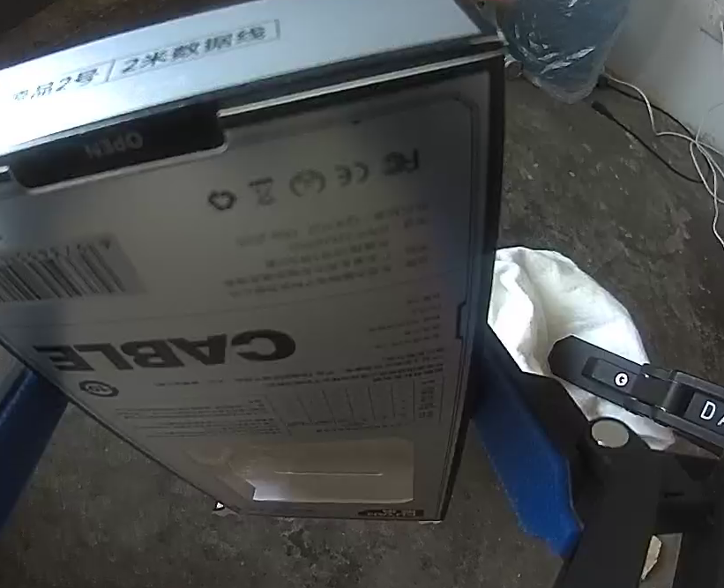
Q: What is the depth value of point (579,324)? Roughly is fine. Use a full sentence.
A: The camera is separated from point (579,324) by 0.24 m.
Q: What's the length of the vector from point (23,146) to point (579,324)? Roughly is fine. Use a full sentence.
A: Point (23,146) and point (579,324) sit about 0.24 m from each other.
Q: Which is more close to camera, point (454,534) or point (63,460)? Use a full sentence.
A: Comparing point (454,534) with point (63,460), the nearer to the camera is point (63,460).
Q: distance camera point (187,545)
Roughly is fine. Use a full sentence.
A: Point (187,545) appears at a camera distance of 0.56 m.
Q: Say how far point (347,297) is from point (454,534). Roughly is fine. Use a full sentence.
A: Measured in 3D, the distance from point (347,297) to point (454,534) is 0.67 m.
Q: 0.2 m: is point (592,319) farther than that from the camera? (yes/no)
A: yes
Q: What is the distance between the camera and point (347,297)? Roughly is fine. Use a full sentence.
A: The distance between the camera and point (347,297) comes out to 0.07 m.
